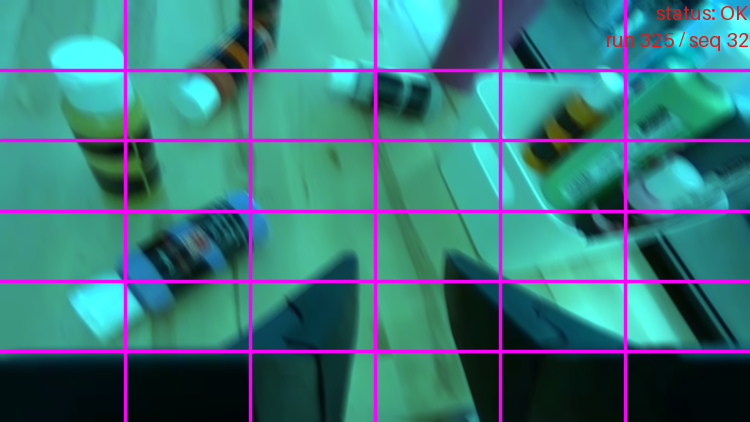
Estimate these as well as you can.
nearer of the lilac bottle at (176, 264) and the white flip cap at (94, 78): the white flip cap
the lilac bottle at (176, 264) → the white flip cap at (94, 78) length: 9.2cm
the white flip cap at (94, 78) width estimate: 2.7cm
